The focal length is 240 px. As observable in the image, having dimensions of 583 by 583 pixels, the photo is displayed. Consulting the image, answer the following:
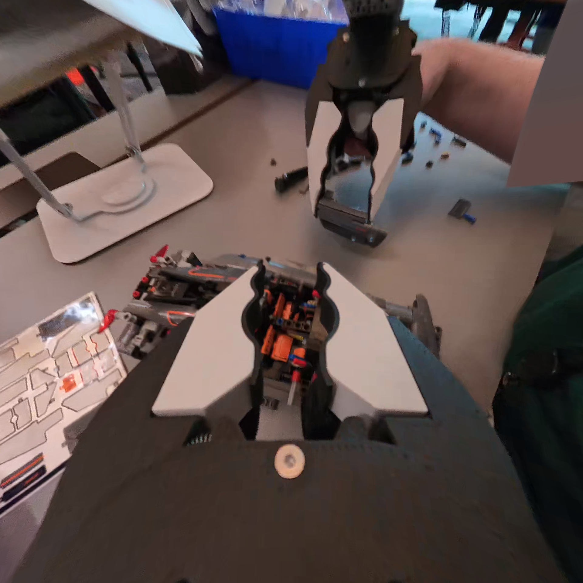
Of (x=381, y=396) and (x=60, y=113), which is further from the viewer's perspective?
(x=60, y=113)

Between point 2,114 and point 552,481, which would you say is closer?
point 552,481

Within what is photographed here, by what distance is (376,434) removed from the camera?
6.4cm

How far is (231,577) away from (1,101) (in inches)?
13.49

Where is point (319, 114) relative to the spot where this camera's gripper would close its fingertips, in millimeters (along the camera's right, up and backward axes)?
(26, 152, -79)

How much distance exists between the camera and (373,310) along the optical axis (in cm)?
9.6

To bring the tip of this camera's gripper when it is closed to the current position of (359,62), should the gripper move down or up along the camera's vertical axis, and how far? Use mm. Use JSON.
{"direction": "up", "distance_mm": 183}

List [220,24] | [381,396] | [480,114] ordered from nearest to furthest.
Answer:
[381,396], [480,114], [220,24]

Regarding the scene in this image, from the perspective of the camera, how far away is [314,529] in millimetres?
41

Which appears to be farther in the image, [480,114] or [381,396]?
[480,114]

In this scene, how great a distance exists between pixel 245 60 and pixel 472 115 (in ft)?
1.562

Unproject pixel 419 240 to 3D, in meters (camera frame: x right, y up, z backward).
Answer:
(0.153, 0.061, -0.294)

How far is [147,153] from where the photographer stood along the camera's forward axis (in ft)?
1.344

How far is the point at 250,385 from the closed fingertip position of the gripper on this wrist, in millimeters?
93

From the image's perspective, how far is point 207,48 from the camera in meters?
0.493

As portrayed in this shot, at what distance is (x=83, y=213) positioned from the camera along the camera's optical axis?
33.9cm

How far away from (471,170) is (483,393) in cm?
30.9

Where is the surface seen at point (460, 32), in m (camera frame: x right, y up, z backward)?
(1.565, 2.398, -2.269)

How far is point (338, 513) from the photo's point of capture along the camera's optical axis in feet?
0.139

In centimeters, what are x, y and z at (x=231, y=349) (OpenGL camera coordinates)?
(-1.9, -1.9, -7.9)

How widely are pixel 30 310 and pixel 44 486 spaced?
18.5 cm

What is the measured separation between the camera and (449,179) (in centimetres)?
34.3

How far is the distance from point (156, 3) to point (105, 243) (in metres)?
0.270

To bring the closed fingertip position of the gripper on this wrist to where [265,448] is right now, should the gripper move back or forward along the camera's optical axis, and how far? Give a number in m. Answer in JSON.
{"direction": "back", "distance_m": 0.101}

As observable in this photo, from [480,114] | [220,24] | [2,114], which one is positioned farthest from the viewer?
[2,114]

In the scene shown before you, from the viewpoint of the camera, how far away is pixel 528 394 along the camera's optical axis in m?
0.183

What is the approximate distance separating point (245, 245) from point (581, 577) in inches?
13.90
